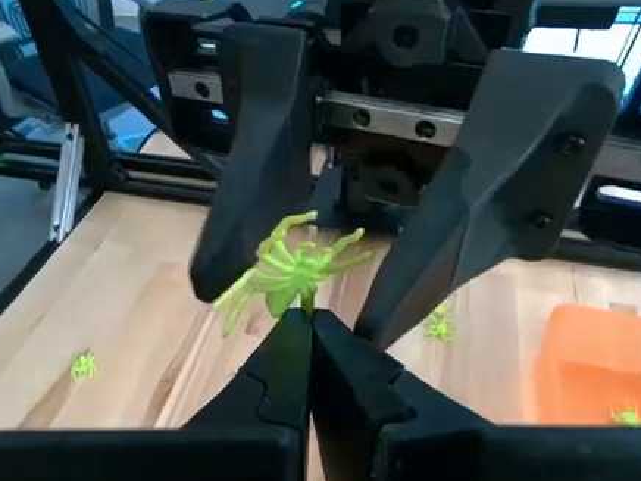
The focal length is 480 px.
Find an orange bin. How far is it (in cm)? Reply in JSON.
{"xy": [622, 362], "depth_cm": 43.3}
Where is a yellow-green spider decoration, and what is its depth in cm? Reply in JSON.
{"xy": [84, 362], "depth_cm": 47.7}
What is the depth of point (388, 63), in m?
0.147
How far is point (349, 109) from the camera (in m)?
0.154
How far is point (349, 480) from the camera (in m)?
0.072
